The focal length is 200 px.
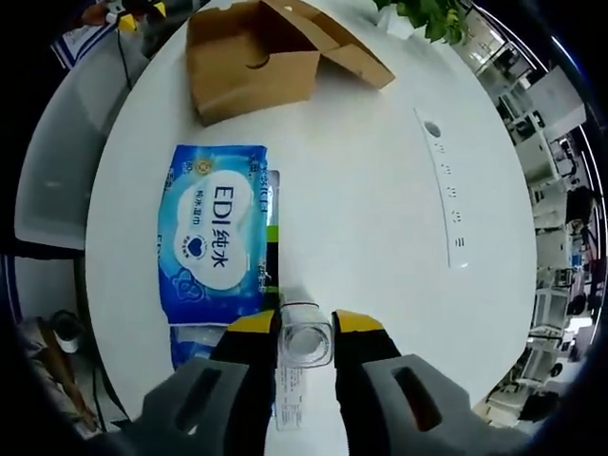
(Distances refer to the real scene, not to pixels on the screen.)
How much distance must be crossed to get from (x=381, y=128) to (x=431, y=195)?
128 mm

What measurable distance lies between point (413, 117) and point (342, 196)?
231 mm

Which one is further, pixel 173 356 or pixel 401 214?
pixel 401 214

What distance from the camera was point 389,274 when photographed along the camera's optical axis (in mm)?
228

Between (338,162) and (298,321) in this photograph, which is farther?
(338,162)

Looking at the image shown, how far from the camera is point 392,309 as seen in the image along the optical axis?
22.1cm

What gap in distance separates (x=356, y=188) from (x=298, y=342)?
0.198 meters

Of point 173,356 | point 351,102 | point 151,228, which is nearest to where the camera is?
point 173,356

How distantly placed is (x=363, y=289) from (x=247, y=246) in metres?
0.140

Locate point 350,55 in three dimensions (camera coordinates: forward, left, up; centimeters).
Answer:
(17.4, -5.5, 20.6)

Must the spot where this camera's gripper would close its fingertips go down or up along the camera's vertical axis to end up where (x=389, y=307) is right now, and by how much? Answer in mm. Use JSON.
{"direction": "down", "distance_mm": 48}

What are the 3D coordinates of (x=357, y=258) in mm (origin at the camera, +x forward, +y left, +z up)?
(225, -61, -39)

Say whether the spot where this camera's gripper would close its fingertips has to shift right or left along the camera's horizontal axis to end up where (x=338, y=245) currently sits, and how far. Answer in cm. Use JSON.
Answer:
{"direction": "right", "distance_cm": 2.7}

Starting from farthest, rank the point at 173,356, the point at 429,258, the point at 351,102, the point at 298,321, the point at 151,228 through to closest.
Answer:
the point at 351,102
the point at 429,258
the point at 151,228
the point at 173,356
the point at 298,321

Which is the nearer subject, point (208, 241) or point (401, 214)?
point (208, 241)

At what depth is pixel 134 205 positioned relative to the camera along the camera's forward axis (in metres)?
0.189

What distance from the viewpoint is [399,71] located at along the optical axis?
12.57 inches

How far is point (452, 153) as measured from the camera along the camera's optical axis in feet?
0.960

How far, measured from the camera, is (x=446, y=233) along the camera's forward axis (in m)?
0.256

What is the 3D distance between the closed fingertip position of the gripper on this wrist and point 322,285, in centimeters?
8.6

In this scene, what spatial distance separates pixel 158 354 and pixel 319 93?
433mm

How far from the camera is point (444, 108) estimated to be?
32.2 cm

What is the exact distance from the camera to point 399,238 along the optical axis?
238mm

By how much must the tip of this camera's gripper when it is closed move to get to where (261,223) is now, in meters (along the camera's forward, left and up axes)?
(0.048, 0.049, 0.056)

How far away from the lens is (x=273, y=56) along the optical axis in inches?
6.12

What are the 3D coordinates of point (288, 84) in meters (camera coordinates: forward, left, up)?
(0.208, 0.021, 0.178)

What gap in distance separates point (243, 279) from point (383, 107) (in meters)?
0.328
